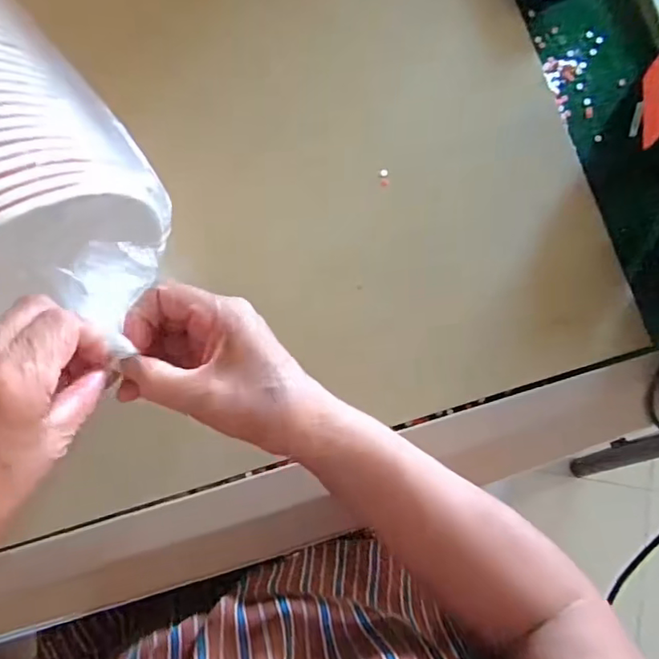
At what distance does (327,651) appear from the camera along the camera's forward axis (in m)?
0.369

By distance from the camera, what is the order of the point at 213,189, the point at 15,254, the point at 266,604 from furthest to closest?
the point at 213,189, the point at 266,604, the point at 15,254

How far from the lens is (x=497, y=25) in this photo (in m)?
0.522

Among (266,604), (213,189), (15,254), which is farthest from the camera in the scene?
(213,189)

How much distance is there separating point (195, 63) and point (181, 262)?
173 millimetres

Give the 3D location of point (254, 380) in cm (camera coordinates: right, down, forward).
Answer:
(-4.0, 2.9, 30.3)

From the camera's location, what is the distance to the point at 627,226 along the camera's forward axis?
49.4 centimetres

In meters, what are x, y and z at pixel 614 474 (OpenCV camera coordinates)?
(0.660, 0.346, 1.328)

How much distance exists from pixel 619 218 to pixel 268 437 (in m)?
0.365

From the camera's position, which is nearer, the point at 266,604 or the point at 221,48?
the point at 266,604

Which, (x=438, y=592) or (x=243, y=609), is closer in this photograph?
(x=438, y=592)

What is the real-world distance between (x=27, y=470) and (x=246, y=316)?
13.2cm

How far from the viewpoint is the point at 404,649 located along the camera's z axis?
13.73 inches

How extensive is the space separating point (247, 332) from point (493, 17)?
38.1cm

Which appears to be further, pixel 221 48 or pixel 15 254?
pixel 221 48

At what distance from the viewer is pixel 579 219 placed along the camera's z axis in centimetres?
47.2

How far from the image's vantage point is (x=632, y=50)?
0.532 metres

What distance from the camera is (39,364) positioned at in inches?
10.04

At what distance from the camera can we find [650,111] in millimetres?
477

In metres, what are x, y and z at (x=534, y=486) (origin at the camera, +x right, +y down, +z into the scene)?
(0.434, 0.341, 1.207)

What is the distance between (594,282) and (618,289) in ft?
0.062

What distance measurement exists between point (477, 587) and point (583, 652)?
67 millimetres

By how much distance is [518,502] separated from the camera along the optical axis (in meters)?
1.209
